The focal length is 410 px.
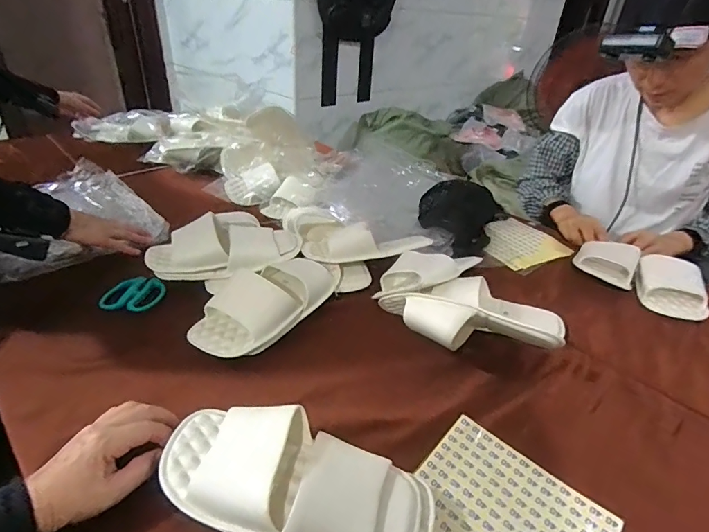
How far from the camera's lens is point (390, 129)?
84.19 inches

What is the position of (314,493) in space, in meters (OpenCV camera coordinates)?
(-0.033, 0.188, 0.337)

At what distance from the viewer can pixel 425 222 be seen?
2.869 feet

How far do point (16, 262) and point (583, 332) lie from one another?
2.900 ft

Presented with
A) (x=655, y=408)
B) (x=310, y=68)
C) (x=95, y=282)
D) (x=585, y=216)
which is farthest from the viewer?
(x=310, y=68)

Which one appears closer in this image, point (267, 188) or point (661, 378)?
point (661, 378)

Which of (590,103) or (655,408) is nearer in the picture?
(655,408)

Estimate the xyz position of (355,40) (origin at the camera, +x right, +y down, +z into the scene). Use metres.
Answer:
(0.005, -1.119, 2.027)

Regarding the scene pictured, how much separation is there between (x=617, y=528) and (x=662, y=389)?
0.820ft

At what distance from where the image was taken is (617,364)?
576 millimetres

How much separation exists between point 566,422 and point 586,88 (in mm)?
845

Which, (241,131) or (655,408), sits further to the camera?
(241,131)

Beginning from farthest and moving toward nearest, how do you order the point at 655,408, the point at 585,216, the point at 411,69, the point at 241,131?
1. the point at 411,69
2. the point at 241,131
3. the point at 585,216
4. the point at 655,408

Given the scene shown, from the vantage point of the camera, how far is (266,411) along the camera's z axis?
388mm

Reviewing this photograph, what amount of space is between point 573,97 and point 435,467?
969mm

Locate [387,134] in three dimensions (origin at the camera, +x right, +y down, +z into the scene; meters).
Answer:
(0.173, -0.692, 2.142)

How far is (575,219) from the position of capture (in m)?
0.904

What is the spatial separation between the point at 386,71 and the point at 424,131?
460 mm

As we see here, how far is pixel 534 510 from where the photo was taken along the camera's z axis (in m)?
0.387

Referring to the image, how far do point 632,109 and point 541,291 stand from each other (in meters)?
0.519

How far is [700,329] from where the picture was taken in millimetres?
654

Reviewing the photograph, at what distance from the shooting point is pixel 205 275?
0.649m

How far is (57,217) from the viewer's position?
0.636 m
